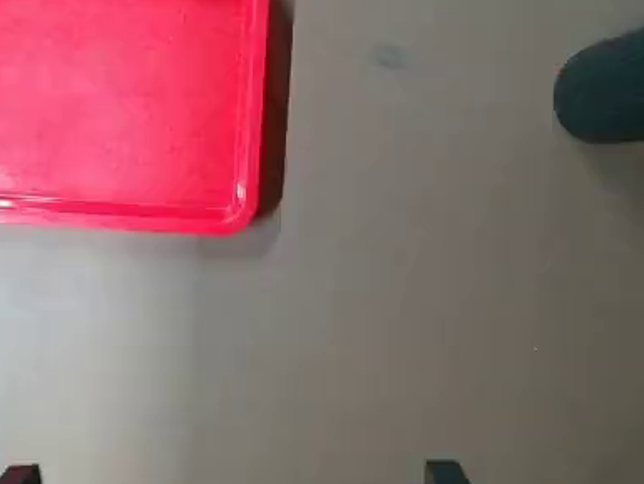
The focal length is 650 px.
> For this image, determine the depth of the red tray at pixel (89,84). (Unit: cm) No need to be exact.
Roughly 62 cm.
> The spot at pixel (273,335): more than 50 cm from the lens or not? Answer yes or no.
yes
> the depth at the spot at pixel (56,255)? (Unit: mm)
637 mm or so.
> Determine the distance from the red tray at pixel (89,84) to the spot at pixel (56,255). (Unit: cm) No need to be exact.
I'd say 17 cm.
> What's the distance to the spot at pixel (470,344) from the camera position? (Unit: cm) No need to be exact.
67 cm.
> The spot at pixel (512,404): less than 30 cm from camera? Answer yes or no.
no
